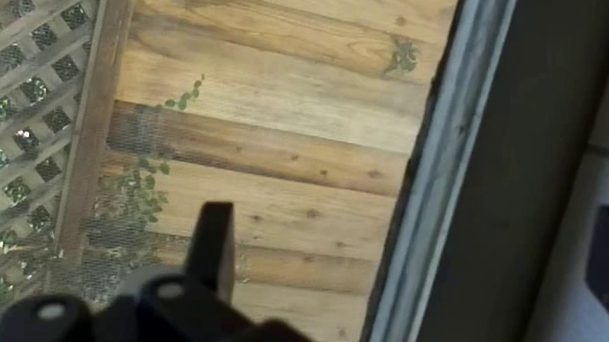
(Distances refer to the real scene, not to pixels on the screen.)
Query: From the point at (x=147, y=261), how far is the point at (x=502, y=6)?
Result: 1.51 meters
Query: Order the point at (x=510, y=309) and the point at (x=147, y=261) by distance to the camera: which is closest?
Result: the point at (x=510, y=309)
Query: Find the distance between the point at (x=56, y=340) and the camera.
Result: 0.10 meters
Query: What's the range from the camera to the point at (x=112, y=269)?
Result: 1.62 meters
Query: Relative to the camera, is the point at (x=502, y=6) nearer than the point at (x=275, y=21)?
Result: yes
Query: What's the camera's distance to the point at (x=308, y=309)?
Result: 1.82 meters
